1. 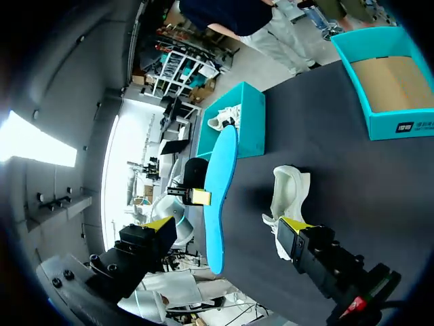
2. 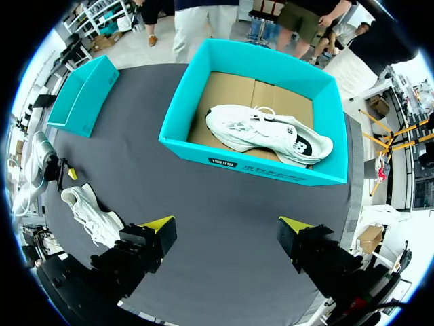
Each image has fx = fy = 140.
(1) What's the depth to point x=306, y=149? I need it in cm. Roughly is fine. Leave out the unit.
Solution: 31
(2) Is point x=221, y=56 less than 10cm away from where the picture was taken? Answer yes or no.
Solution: no
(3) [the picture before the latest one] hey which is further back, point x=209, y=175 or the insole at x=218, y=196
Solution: point x=209, y=175
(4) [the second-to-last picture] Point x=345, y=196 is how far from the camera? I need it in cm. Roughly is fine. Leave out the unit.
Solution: 28
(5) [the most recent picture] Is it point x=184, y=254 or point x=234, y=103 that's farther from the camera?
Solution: point x=234, y=103
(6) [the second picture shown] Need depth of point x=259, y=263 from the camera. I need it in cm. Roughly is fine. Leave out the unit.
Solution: 32
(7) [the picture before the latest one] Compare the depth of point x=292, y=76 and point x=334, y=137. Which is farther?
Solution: point x=292, y=76
